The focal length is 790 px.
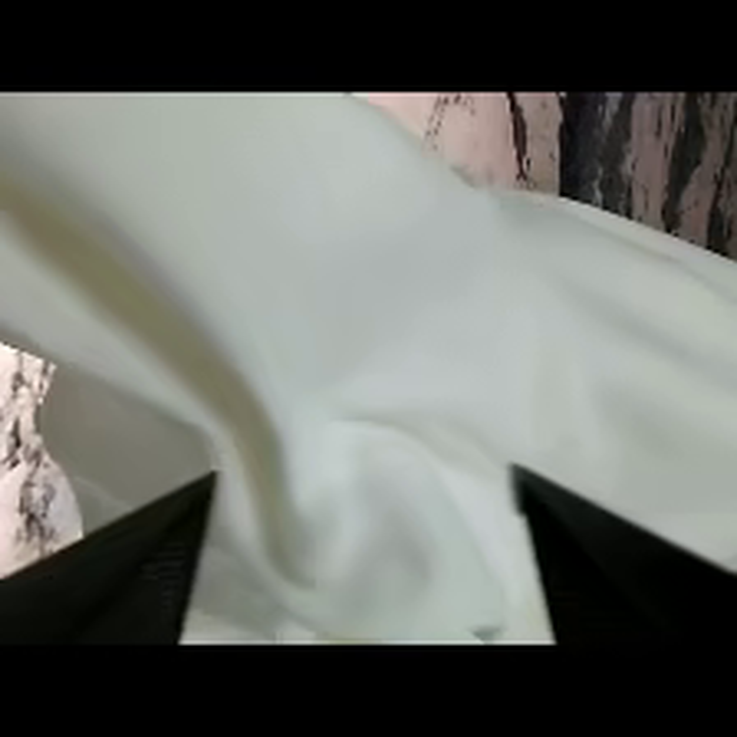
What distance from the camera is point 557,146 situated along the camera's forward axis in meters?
0.375

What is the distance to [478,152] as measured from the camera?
35.3 centimetres

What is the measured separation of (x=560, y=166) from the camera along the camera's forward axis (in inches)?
14.92

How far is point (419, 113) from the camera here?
0.335 m

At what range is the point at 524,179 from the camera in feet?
1.211

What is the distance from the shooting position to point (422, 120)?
1.102 feet
